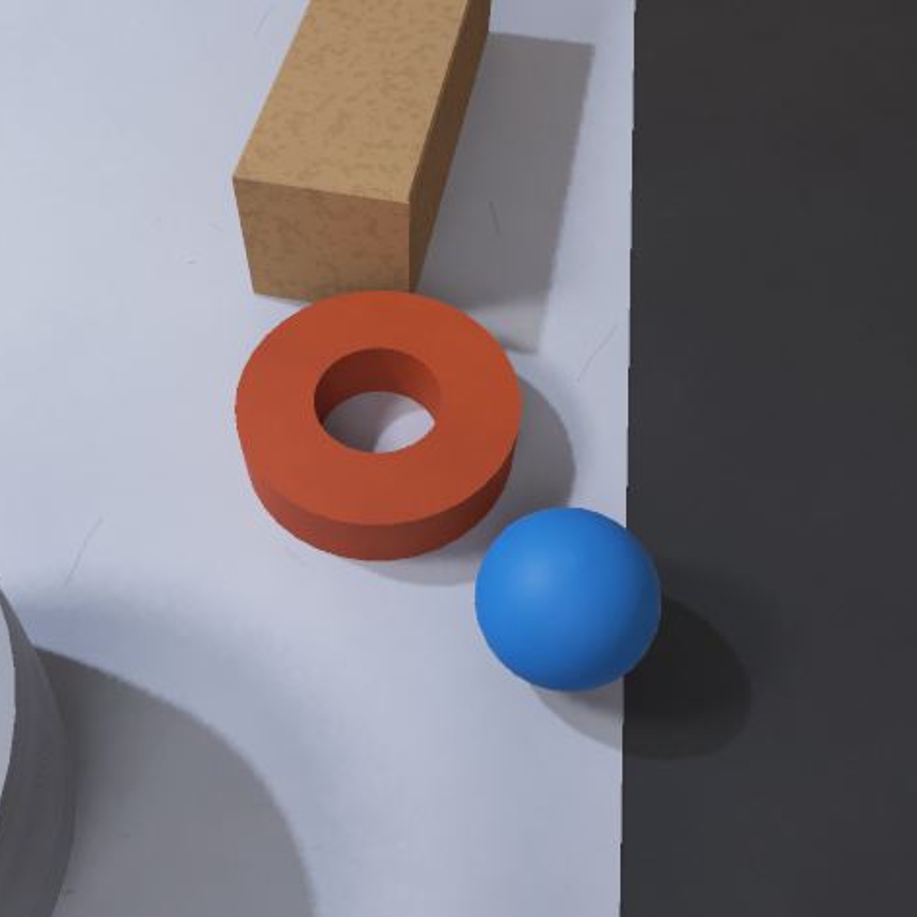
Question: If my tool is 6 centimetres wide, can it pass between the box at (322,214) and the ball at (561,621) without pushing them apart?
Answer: Yes.

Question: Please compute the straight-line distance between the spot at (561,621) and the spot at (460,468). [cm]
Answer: 5 centimetres.

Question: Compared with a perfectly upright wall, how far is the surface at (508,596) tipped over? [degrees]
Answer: 40 degrees.

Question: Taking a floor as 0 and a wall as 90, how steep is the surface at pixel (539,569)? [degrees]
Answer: 24 degrees.

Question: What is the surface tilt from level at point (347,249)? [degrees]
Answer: 90 degrees.

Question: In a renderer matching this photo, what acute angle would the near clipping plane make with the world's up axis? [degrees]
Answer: 58 degrees.

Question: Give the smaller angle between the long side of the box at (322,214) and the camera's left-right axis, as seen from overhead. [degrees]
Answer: 79 degrees.

